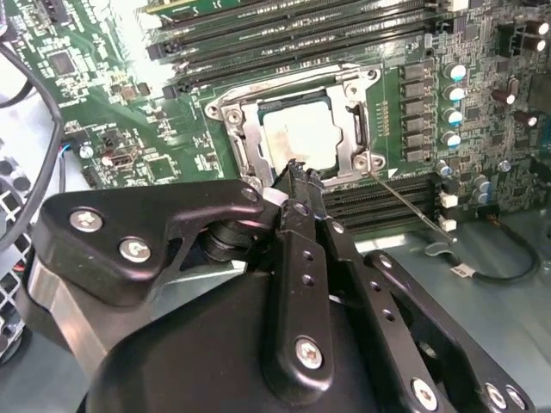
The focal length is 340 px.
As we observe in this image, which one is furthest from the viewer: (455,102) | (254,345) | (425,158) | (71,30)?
(425,158)

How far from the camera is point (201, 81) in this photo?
0.191 metres

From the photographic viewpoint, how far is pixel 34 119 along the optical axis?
0.717 ft

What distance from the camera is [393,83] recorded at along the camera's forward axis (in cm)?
19.5

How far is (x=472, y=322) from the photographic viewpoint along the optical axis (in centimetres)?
18.8

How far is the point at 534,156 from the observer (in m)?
0.218

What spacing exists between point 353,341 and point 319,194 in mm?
76

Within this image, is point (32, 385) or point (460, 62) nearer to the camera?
point (460, 62)

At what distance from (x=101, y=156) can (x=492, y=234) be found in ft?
0.877

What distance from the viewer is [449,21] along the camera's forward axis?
164mm

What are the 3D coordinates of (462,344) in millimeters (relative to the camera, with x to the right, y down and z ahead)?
(51, 37, 91)

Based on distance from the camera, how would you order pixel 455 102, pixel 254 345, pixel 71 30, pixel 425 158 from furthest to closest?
pixel 425 158 → pixel 455 102 → pixel 71 30 → pixel 254 345

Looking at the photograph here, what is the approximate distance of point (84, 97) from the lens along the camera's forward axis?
199 mm

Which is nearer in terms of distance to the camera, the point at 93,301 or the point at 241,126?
the point at 93,301

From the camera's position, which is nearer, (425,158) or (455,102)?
(455,102)

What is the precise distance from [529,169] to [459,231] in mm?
60

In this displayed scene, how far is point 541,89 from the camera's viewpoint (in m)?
0.190

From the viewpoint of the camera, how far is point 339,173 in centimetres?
21.7

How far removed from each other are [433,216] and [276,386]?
20.8 centimetres

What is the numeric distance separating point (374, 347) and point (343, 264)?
0.101 ft

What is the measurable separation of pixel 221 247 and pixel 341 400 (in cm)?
5.7

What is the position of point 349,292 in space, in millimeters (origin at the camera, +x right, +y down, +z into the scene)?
(21, 24, 93)

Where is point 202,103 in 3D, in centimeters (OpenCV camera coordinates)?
(-4.2, -6.0, 20.1)
